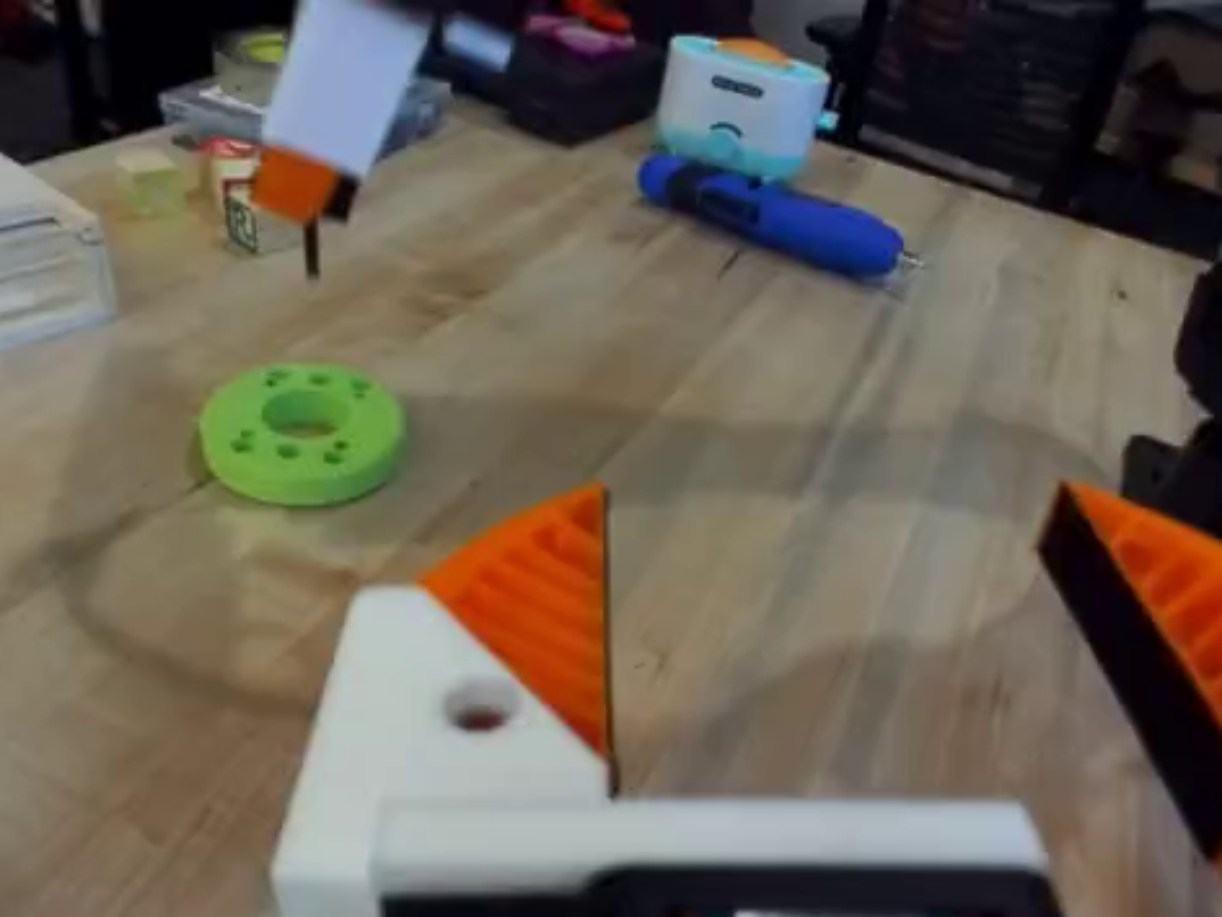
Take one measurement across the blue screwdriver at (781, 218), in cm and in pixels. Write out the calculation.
Real span: about 20.4 cm
Endpoints: (641, 172), (902, 259)
Span in pixels = sqrt((902 - 641)^2 + (259 - 172)^2) = 275 px
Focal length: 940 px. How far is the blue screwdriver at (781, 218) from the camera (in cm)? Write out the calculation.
Depth = focal length * real span / span in pixels = 940 * 20.4 / 275 = 69.7 cm
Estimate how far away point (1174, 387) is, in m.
0.633
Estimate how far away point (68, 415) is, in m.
0.429
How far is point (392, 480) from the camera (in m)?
0.430
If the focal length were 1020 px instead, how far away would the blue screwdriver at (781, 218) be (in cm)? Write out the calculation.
Depth = focal length * real span / span in pixels = 1020 * 20.4 / 275 = 75.7 cm
